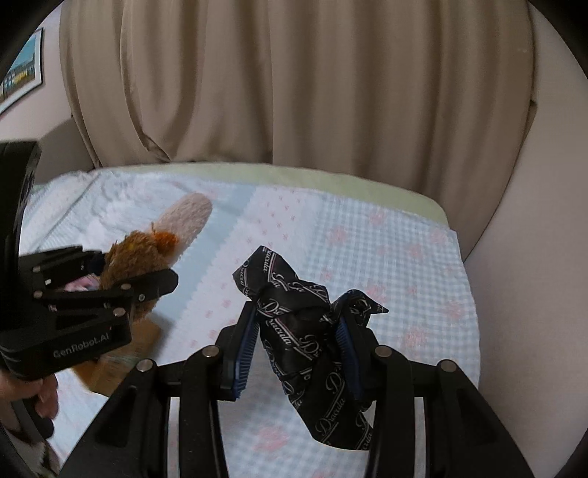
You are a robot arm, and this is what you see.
Find the distance between pixel column 317, row 85 and the camera. (in inches) Tell me briefly. It's roughly 20.7 inches from the lens.
Which sits in front relative to the camera, pixel column 479, row 286 or the checked blanket @ column 404, row 257? Tell me briefly. the checked blanket @ column 404, row 257
How far from the camera would you say pixel column 192, row 75 is? (in inches) Tell me briefly. About 21.3 inches from the camera.
Say the depth of pixel column 274, row 419. (in inches) Tell me briefly. Maybe 9.9 inches.
What's the range from the camera to pixel column 355, row 157? (in inches) Tell me briefly. Close to 25.5 inches.
Tell me how far into the scene pixel column 124, row 133 sits, measured from the camera. (in inches) Tell me briefly. The depth is 30.4 inches.
Quick one: depth of pixel column 291, row 434? (in inches) Tell me briefly. That's 9.2 inches.
Any idea how far pixel column 317, row 85 is from the checked blanket @ column 404, row 257? (in inches) Tell me briefly. Roughly 20.9 inches.
